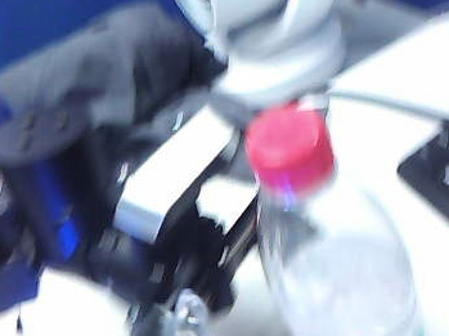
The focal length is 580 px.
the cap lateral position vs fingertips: 2.9 cm to the right
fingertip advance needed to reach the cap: 9.8 cm
